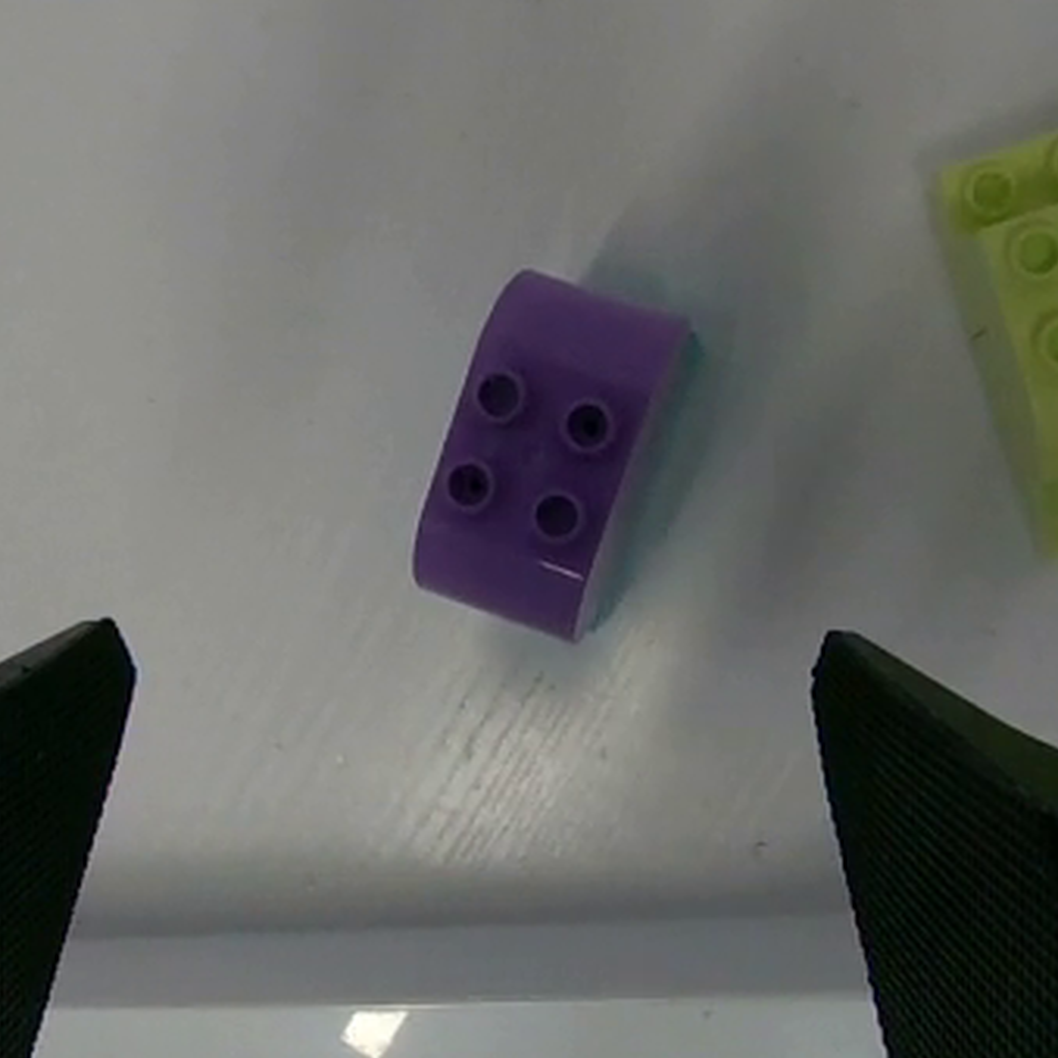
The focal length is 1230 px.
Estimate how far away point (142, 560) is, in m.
0.284
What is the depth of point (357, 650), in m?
0.274
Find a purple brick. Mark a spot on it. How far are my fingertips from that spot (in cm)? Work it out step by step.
Where the fingertips would meet: pixel (465, 655), depth: about 14.9 cm
Purple brick: pixel (550, 454), depth: about 20.6 cm
Ahead = object depth - fingertip depth = 20.6 - 14.9 = 5.7 cm
Right of the fingertips: about 1.2 cm
Down from the fingertips: about -2.7 cm
Total distance = sqrt(ahead^2 + right^2 + down^2) = sqrt(5.7^2 + 1.2^2 + (-2.7)^2) = 6.4 cm
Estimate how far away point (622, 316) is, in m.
0.214
